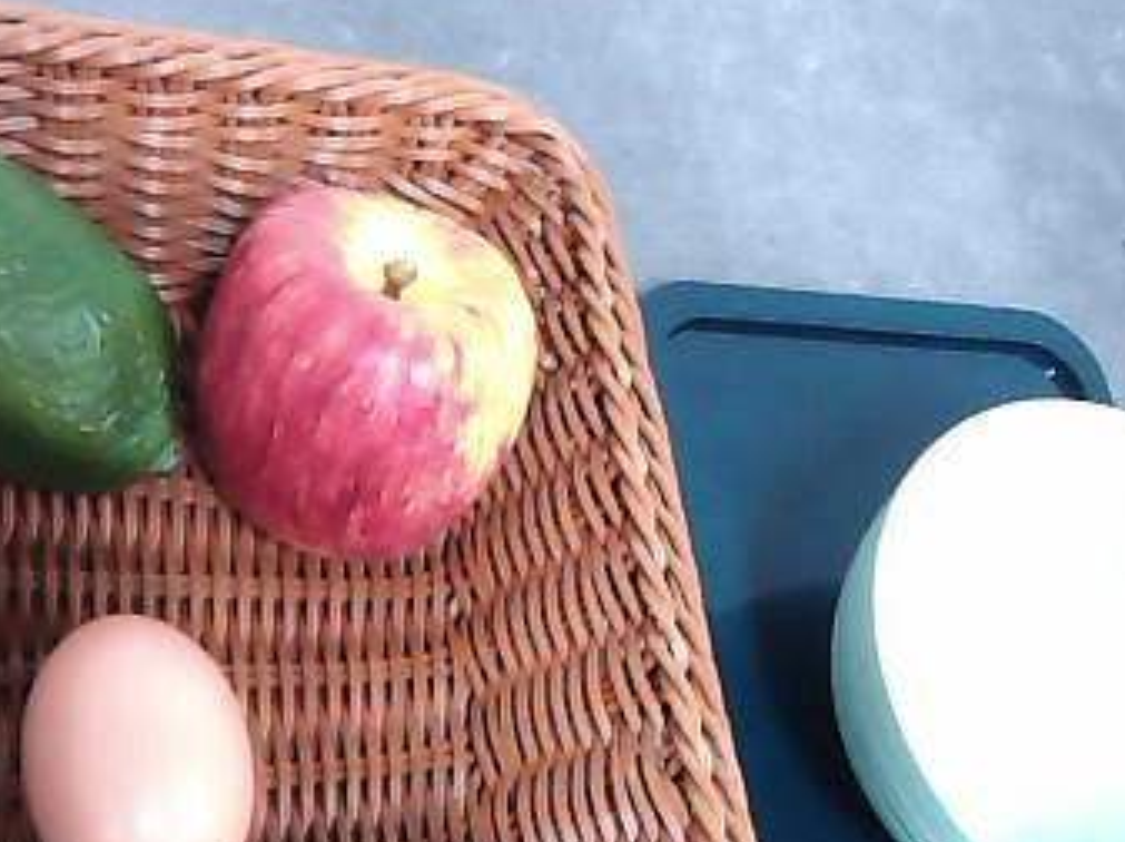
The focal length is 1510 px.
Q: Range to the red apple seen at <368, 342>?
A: 293 millimetres
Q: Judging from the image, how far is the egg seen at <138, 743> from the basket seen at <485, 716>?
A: 96 millimetres
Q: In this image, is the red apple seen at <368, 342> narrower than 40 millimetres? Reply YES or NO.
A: NO
